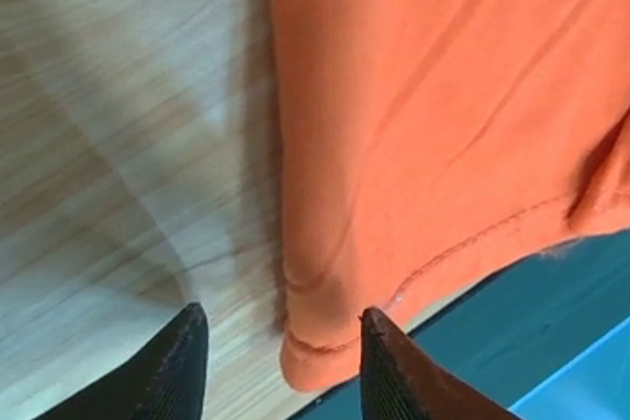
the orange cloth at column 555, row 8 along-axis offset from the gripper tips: 51 mm.
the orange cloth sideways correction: Right by 58 mm.
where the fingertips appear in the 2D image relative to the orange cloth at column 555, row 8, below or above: Below.
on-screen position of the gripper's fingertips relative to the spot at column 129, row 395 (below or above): Above.
